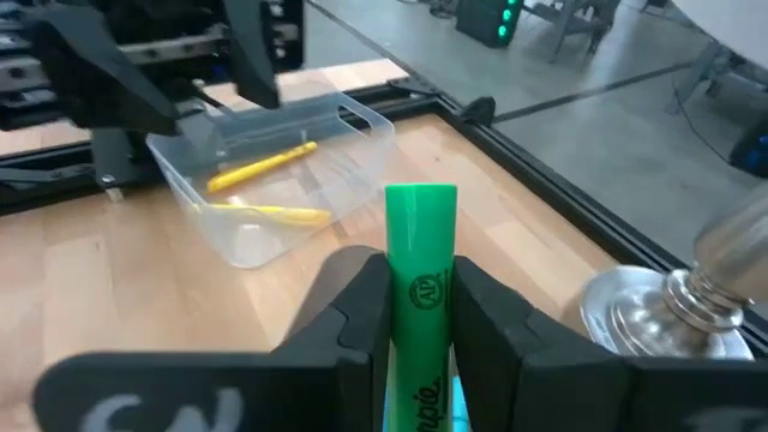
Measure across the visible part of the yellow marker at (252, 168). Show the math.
Physical size ≈ 13.3 cm
Edge pixels: (207, 187), (315, 143)
Apparent size = sqrt((315 - 207)^2 + (187 - 143)^2) = 117 px
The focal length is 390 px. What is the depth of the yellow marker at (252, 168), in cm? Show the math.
Distance from the camera = focal length * physical size / apparent size = 390 * 13.3 / 117 = 44.3 cm
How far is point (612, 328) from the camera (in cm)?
29.7
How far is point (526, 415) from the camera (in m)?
0.057
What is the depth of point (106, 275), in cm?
32.7
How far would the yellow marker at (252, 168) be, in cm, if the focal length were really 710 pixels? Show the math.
Distance from the camera = focal length * physical size / apparent size = 710 * 13.3 / 117 = 80.7 cm
